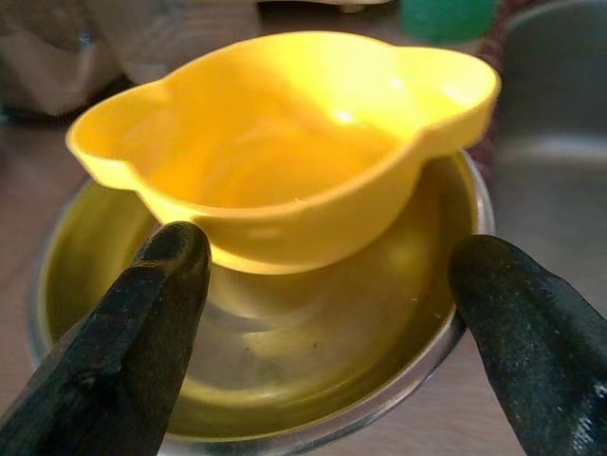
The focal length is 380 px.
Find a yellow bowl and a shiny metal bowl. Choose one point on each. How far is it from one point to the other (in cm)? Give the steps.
Yellow bowl: at (287, 142), depth ~ 17.0 cm
Shiny metal bowl: at (302, 356), depth ~ 13.2 cm
Gap in the image plane ~ 8.3 cm
Depth gap = 17.0 - 13.2 = 3.8 cm
Distance = sqrt(gap in the image plane**2 + depth gap**2) = sqrt(8.3**2 + 3.8**2) = 9.1 cm
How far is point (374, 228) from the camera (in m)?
0.118
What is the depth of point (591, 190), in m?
0.339
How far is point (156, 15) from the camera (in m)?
0.211
